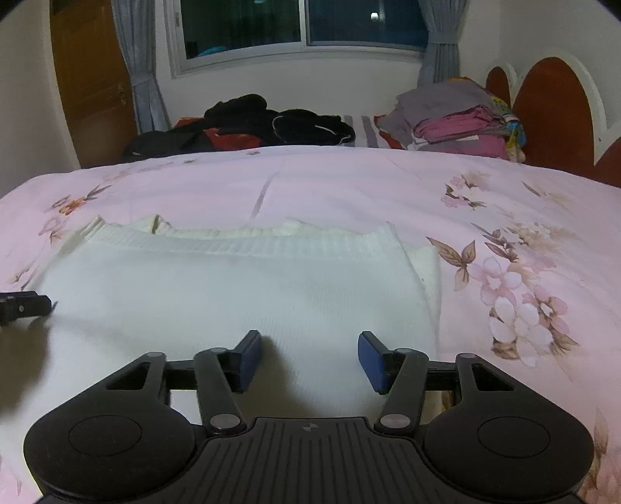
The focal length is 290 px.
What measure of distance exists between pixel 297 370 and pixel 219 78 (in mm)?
1947

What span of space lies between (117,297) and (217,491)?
22.1 cm

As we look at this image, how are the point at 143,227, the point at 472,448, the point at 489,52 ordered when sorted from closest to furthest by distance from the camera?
the point at 472,448, the point at 143,227, the point at 489,52

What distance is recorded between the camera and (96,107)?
61.39 inches

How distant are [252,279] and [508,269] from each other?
220 mm

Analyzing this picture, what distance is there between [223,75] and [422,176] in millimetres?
1760

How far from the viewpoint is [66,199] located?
1.190 ft

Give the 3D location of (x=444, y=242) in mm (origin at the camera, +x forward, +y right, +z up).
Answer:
(249, 125, 24)

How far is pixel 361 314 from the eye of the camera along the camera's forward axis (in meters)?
0.18

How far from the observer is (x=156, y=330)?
179 mm

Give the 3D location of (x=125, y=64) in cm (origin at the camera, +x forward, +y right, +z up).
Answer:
(126.9, -123.0, 135.7)

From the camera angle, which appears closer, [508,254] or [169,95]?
[508,254]

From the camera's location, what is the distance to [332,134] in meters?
1.11

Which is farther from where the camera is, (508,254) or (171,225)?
(171,225)

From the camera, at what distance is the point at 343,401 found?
13.2cm

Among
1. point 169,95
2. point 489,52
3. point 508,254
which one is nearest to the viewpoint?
point 508,254

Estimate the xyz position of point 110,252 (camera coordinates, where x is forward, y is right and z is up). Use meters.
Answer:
(0.249, -0.207, 0.016)

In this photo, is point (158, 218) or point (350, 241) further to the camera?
point (158, 218)

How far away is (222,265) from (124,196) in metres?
0.24

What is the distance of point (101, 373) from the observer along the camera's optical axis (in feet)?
0.50

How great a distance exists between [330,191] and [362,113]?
1.60m

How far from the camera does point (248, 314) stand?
0.19m

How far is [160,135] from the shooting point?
1.01 metres
